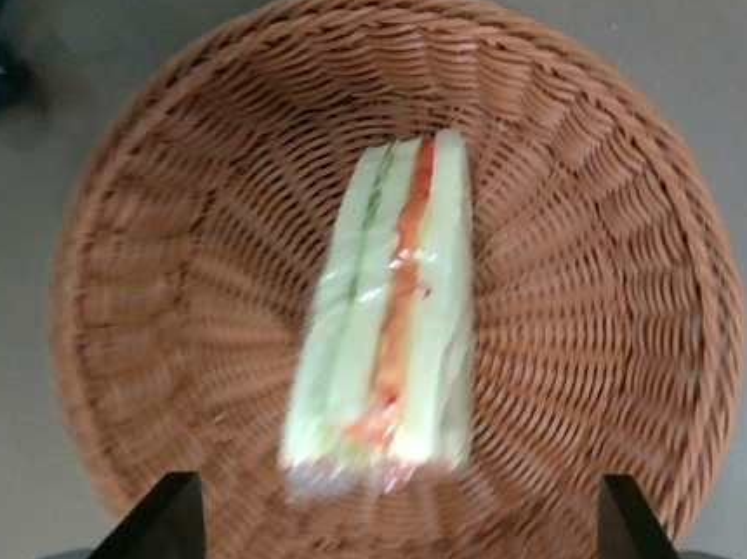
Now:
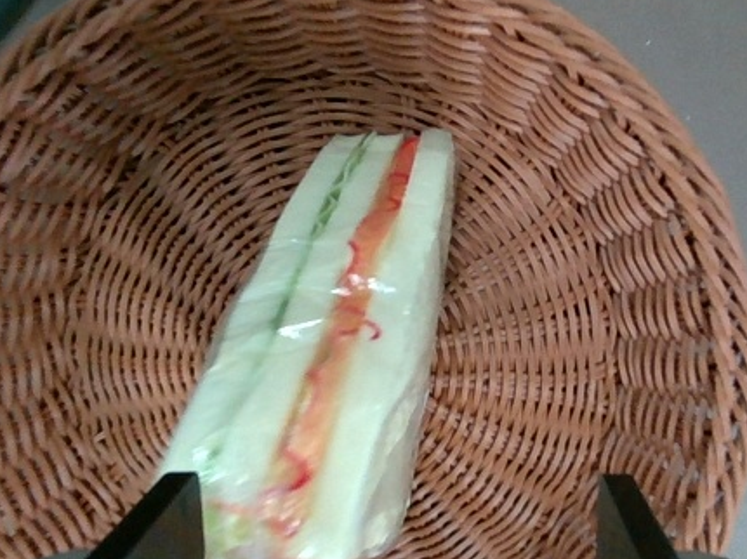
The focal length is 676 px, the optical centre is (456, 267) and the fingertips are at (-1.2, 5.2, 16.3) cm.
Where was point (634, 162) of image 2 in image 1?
[609, 131]
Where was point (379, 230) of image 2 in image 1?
[416, 214]
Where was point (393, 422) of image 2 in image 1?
[451, 355]
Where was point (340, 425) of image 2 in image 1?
[412, 360]
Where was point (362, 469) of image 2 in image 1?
[434, 387]
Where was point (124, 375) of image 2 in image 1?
[228, 367]
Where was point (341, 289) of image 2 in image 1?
[395, 262]
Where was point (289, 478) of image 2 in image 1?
[381, 400]
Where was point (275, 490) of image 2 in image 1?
[373, 410]
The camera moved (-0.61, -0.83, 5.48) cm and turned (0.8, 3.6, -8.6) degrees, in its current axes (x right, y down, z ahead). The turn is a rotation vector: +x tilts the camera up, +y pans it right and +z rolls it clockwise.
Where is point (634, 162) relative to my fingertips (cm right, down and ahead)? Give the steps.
Match in image 1: (609, 131)
Lens distortion: small
Corrected for the turn = (609, 131) rotated by (-0.8, -3.6, 8.6) degrees = (582, 163)
Shift in x = 582 - 634 = -52 px
Pixels from centre = 582 - 456 = 126 px
Depth = (focal length · move right - pixels from centre · move ahead) / shift = (676 · (-0.61) - 126 · 5.48) / (-52) = (-412.36 - 690.48) / (-52) = -1102.84 / (-52) = 21.2 cm
Right of the camera = (x - centre x) · depth / focal length = (634 - 456) · 21.2 / 676 = 5.6 cm
Down from the camera = (y - centre y) · depth / focal length = (162 - 267) · 21.2 / 676 = -3.3 cm
From the fingertips = (right, down, depth) - fingertips = (5.6, -3.3, 21.2) - (-1.2, 5.2, 16.3) = (6.8, -8.5, 4.9) cm
Between the fingers? no
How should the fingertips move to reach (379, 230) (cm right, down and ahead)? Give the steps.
Match in image 1: (416, 214)
Lens distortion: small
Corrected for the turn = (416, 214) rotated by (-0.8, -3.6, 8.6) degrees = (381, 215)
Shift in y = 215 - 230 = -15 px
Pixels from centre = 215 - 267 = -52 px
Depth = (focal length · move down - pixels from centre · move ahead) / shift = (676 · (-0.83) - (-52) · 5.48) / (-15) = (-561.08 - (-284.96)) / (-15) = -276.12 / (-15) = 18.4 cm
Right of the camera = (x - centre x) · depth / focal length = (379 - 456) · 18.4 / 676 = -2.1 cm
Down from the camera = (y - centre y) · depth / focal length = (230 - 267) · 18.4 / 676 = -1.0 cm
From the fingertips = (right, down, depth) - fingertips = (-2.1, -1.0, 18.4) - (-1.2, 5.2, 16.3) = (-0.9, -6.2, 2.1) cm
Between the fingers? no
